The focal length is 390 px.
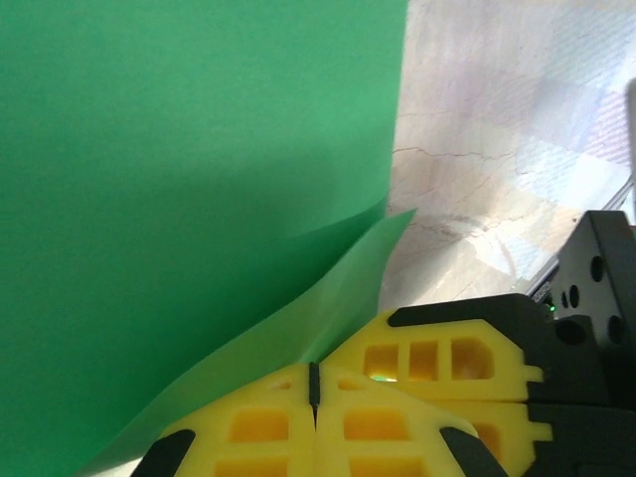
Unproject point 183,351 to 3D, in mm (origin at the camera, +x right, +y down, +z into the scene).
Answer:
(-24, 20, 71)

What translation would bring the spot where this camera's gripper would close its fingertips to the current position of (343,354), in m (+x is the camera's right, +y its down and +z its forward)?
(0.008, -0.003, 0.016)

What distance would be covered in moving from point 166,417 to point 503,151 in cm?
14.2

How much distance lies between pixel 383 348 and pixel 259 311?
0.142ft

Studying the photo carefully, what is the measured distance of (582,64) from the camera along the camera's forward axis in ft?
0.544

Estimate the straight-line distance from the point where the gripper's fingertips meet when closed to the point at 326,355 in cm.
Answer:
1.7

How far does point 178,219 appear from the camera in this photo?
60 millimetres

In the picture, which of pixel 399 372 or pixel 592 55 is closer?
pixel 399 372

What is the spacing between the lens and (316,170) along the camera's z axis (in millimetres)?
77

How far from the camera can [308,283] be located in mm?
88

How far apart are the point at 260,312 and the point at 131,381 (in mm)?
27

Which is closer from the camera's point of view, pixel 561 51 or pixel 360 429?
pixel 360 429

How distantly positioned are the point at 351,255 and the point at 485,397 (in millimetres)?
44

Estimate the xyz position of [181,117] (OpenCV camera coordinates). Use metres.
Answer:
(-0.018, -0.017, 0.055)

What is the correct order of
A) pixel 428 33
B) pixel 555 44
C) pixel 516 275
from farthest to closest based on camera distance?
pixel 516 275, pixel 555 44, pixel 428 33

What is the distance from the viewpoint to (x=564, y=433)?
0.256 feet

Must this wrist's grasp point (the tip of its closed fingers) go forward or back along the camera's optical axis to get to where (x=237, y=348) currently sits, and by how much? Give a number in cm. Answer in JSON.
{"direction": "back", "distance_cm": 1.8}

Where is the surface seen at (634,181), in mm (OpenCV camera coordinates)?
(396, -72, 474)

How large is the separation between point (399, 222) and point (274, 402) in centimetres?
5.4

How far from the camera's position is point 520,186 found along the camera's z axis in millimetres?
181

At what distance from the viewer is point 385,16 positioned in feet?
0.238

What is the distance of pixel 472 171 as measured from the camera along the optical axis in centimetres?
13.6

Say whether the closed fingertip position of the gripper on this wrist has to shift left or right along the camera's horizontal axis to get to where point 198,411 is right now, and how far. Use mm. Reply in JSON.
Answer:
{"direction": "left", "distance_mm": 21}

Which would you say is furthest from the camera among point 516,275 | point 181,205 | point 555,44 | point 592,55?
point 516,275

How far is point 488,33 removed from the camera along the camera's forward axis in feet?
0.337

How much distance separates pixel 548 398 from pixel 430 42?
8.2 cm

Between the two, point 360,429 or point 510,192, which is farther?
point 510,192
